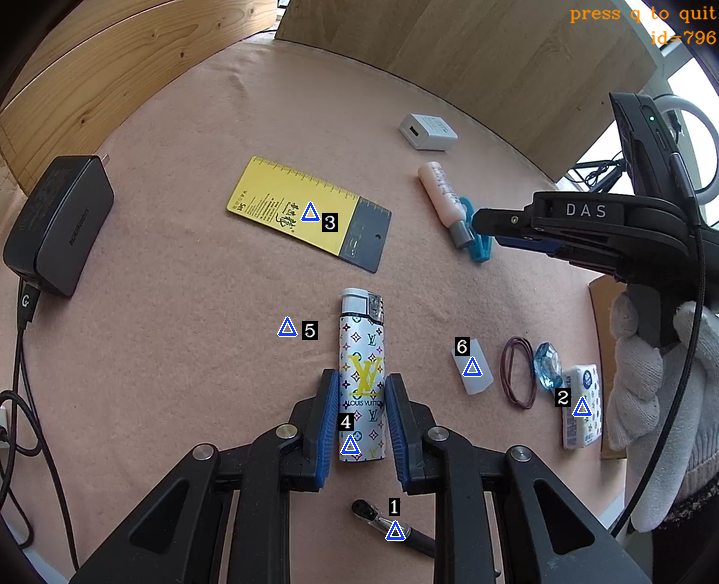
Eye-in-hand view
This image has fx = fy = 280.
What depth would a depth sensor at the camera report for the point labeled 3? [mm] 147 millimeters.
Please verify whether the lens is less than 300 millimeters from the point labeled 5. Yes.
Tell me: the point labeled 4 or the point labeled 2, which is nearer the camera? The point labeled 4.
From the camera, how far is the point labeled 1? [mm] 100 millimeters.
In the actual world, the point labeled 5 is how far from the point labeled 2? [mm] 245 millimeters.
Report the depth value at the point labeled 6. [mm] 148 millimeters.
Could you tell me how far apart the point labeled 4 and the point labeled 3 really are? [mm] 121 millimeters.
